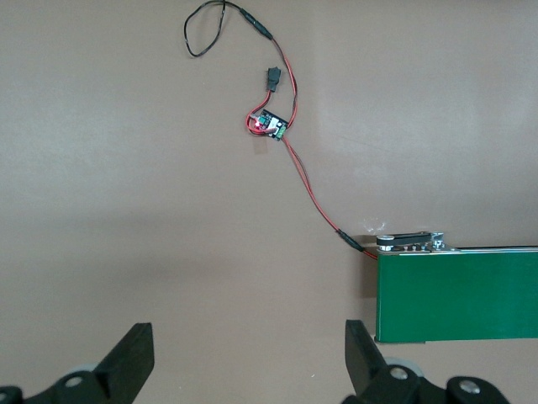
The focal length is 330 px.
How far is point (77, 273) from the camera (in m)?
0.58
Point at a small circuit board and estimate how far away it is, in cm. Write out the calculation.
Location: (267, 121)
Edges: (257, 117), (283, 132)
Size in the image = √((283 - 257)² + (132 - 117)²) = 30 px
Real size ≈ 5.1 cm
Distance from the camera = focal length · real size / size in the image = 330 · 5.1 / 30 = 56.1 cm
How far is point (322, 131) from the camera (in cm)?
56.3
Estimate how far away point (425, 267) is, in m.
0.52
